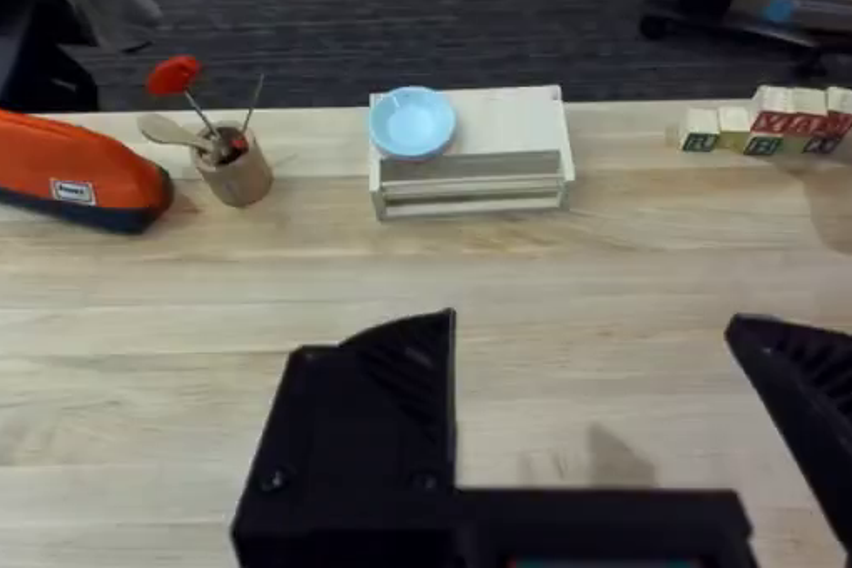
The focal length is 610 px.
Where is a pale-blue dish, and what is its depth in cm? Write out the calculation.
Pixel: (415, 121)
Opposite edges: (370, 123), (456, 123)
Size in the image = 456 − 370 = 86 px
Physical size ≈ 7.9 cm
Distance = focal length × physical size ÷ size in the image = 610 × 7.9 ÷ 86 = 56.0 cm
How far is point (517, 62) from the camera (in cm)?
184.5
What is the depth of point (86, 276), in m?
0.569
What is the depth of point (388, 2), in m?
1.975
